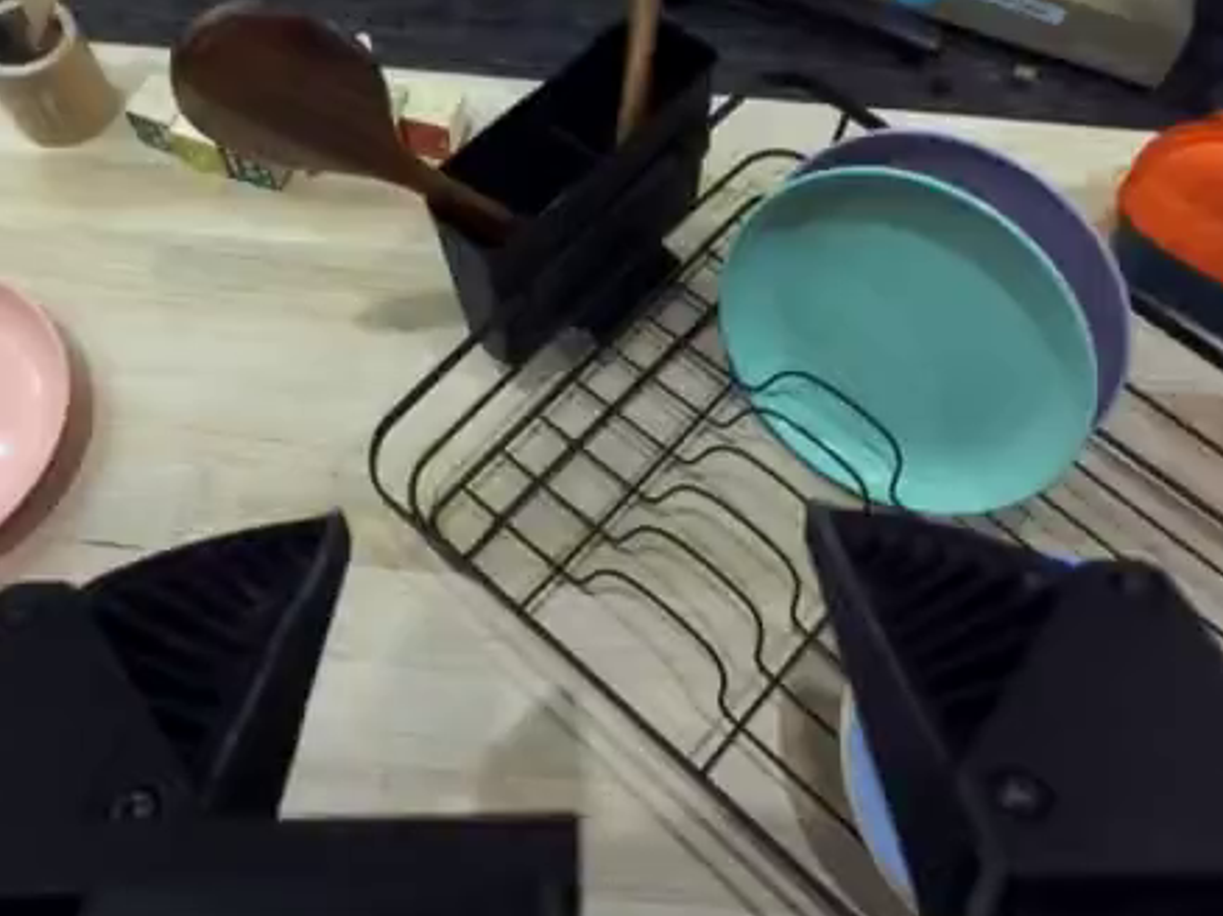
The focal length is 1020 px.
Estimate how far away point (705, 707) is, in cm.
47.5
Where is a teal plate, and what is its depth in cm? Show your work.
Position in the image: (894, 297)
Opposite edges: (729, 253), (1087, 431)
Apparent size = √((1087 − 729)² + (431 − 253)²) = 400 px
Real size ≈ 17.3 cm
Distance = focal length × real size ÷ apparent size = 1020 × 17.3 ÷ 400 = 44.1 cm
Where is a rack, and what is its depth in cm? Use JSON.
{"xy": [584, 467], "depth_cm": 51.9}
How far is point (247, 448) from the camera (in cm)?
52.5
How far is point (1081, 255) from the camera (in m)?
0.398
